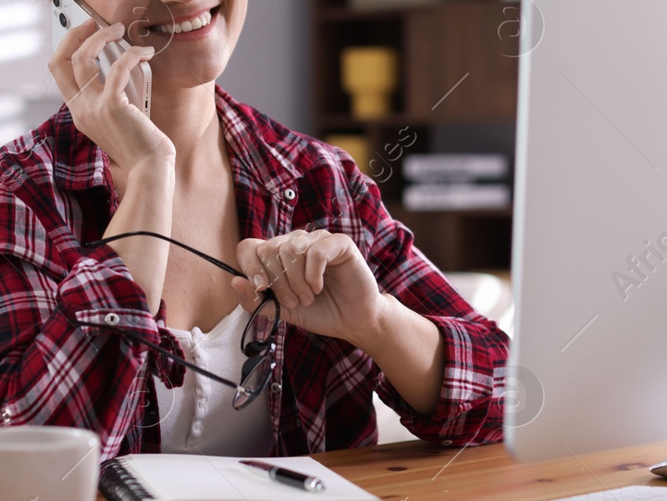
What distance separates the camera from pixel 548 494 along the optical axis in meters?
1.08

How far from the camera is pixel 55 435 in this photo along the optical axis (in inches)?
35.1

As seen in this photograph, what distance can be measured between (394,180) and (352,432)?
3240 millimetres

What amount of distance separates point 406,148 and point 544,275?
3971 millimetres

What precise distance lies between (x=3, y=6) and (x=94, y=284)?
3049mm

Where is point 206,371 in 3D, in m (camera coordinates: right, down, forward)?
(-0.12, 0.12, 1.31)

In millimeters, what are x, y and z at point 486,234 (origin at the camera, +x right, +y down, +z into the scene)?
(506, -53, 4455)

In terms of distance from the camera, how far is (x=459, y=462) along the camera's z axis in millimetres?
1256

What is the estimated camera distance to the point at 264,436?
4.90ft

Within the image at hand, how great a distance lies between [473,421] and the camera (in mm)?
1369

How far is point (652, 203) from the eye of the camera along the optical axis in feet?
2.73

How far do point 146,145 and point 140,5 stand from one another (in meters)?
0.21

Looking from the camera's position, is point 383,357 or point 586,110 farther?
point 383,357

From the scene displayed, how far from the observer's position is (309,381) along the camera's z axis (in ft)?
4.90

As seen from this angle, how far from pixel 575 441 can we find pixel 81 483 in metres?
0.31

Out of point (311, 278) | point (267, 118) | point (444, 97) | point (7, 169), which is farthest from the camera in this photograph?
point (444, 97)

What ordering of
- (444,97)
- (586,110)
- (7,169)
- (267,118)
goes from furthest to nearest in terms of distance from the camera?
1. (444,97)
2. (267,118)
3. (7,169)
4. (586,110)

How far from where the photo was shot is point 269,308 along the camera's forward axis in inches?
58.6

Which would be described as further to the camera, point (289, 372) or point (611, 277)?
point (289, 372)

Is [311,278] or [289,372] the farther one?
[289,372]

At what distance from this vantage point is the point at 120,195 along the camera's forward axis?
5.06 feet

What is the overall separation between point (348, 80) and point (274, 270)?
3585 millimetres

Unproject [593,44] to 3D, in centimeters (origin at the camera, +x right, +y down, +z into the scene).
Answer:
(15, -12, 79)
